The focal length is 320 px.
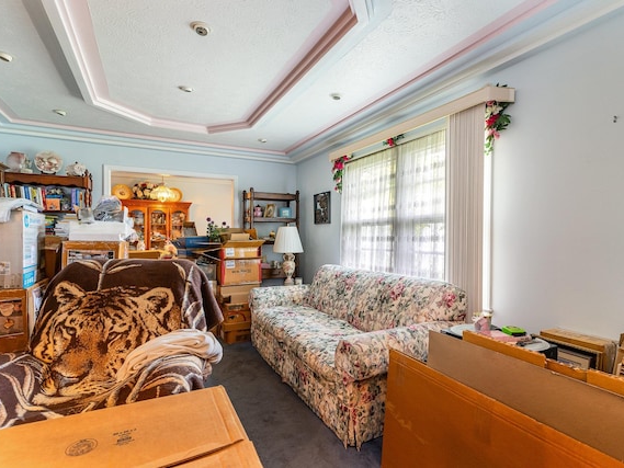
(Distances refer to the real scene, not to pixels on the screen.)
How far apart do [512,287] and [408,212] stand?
1.09 metres

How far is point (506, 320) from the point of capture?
6.85ft

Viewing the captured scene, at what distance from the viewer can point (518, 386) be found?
3.74 feet

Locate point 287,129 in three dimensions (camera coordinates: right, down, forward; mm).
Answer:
(-279, -1220, 3792)

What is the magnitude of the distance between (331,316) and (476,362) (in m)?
1.90

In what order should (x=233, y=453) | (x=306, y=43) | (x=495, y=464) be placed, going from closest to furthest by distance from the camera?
(x=233, y=453)
(x=495, y=464)
(x=306, y=43)

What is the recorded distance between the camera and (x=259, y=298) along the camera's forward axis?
3.41 metres

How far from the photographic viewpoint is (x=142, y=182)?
6121mm

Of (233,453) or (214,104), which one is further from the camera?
(214,104)

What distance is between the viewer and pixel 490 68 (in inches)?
83.2

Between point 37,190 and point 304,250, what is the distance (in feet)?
10.4

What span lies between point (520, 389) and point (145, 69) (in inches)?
119

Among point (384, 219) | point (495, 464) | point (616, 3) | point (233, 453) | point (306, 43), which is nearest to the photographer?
point (233, 453)

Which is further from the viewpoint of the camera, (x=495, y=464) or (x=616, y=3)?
(x=616, y=3)

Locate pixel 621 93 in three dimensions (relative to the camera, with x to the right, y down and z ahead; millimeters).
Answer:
(1530, -694, 1564)

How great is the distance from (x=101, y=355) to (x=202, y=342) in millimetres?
510

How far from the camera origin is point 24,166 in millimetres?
3584

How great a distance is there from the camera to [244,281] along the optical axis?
3.86 meters

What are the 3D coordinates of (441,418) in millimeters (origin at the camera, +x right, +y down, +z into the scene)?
(493, 700, 1218)

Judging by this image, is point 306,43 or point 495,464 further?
point 306,43

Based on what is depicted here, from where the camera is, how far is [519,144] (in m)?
2.03

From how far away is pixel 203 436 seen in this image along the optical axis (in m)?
0.76

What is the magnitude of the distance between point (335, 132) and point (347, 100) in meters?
0.79
